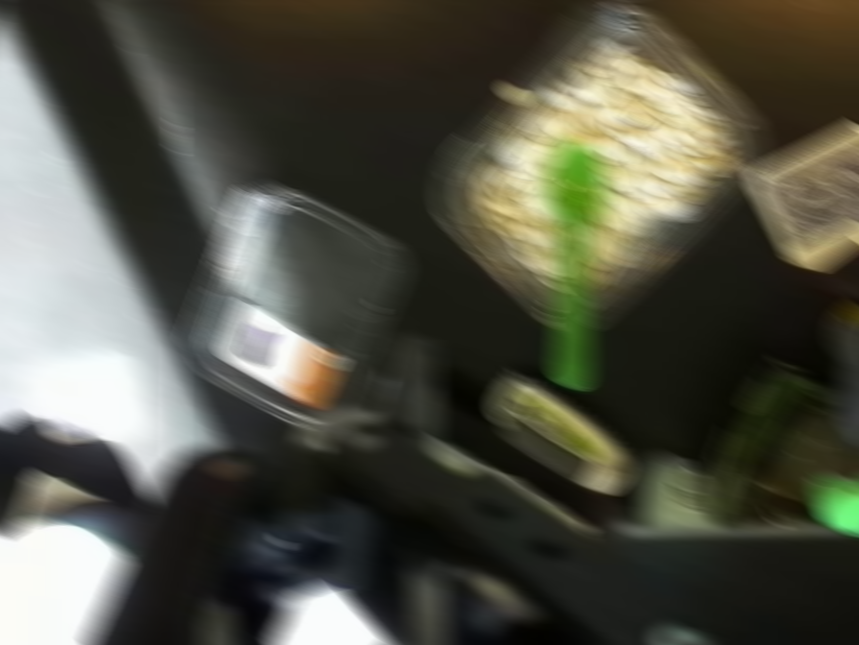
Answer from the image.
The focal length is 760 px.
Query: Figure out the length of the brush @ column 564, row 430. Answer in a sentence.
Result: In the real world, the longest dimension of the brush @ column 564, row 430 is about 10 cm.
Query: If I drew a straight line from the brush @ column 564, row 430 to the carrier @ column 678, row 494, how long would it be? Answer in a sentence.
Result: The direct distance between the brush @ column 564, row 430 and the carrier @ column 678, row 494 works out to 9 cm.
